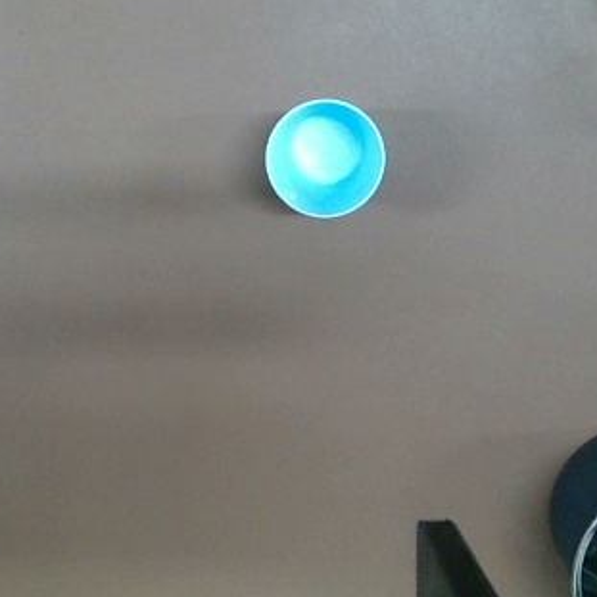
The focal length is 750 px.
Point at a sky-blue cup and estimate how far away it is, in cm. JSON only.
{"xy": [325, 162], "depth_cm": 54.0}
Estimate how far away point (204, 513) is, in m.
0.641
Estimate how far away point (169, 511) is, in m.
0.644
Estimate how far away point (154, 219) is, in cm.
58.3
